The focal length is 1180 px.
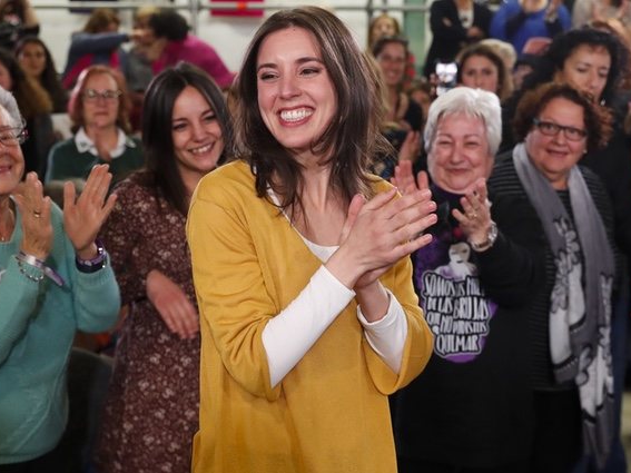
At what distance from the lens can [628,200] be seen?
4392mm

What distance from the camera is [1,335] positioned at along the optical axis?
8.72 ft

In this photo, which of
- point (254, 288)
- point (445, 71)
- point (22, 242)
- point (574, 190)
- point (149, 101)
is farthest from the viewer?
point (445, 71)

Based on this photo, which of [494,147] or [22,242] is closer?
[22,242]

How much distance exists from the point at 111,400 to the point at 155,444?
189 mm

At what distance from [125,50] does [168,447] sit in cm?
510

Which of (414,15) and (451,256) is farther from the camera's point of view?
(414,15)

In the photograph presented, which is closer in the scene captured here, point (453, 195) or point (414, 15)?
point (453, 195)

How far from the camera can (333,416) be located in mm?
2035

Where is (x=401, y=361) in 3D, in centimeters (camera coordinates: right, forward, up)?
(15, 208, -22)

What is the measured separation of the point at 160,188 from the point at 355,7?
18.7 feet

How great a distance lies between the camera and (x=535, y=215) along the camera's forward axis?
3534 mm

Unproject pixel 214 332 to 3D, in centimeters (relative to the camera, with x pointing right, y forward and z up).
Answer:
(-17, 199, -16)

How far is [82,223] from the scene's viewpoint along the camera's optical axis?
9.24ft

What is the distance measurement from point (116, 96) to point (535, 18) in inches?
127

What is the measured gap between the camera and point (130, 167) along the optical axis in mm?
5334

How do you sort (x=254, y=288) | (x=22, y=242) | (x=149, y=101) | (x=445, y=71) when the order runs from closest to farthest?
(x=254, y=288) < (x=22, y=242) < (x=149, y=101) < (x=445, y=71)

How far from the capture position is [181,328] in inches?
117

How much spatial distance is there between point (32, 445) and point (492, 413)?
4.03 feet

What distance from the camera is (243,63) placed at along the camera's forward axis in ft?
7.15

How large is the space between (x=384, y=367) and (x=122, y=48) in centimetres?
605

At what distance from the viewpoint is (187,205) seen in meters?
3.16

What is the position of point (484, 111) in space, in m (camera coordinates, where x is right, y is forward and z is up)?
(0.51, 3.56, 0.37)
